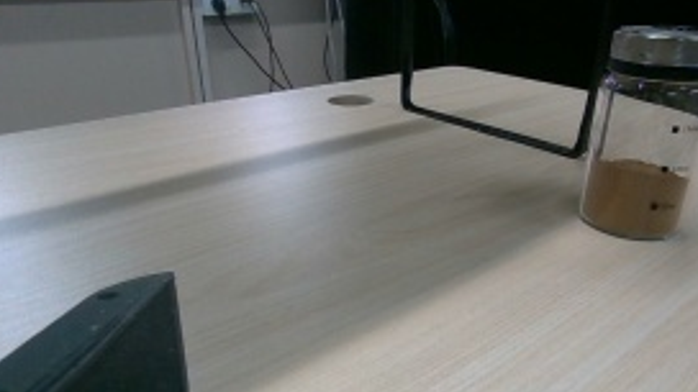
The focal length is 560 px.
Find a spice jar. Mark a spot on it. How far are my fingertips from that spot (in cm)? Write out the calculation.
Where the fingertips would meet: at (449, 285), depth ≈ 11.4 cm
Spice jar: at (658, 93), depth ≈ 28.0 cm
Ahead = object depth − fingertip depth = 28.0 − 11.4 = 16.6 cm
Right of the fingertips ≈ 11.9 cm
Down from the fingertips ≈ -8.6 cm
Straight-line distance = √(ahead² + right² + down²) = √(16.6² + 11.9² + (-8.6)²) = 22.2 cm
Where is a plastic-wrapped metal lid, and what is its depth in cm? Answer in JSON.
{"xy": [668, 47], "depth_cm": 26.9}
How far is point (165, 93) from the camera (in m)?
1.616
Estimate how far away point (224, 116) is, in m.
0.527
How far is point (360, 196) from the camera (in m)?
0.361
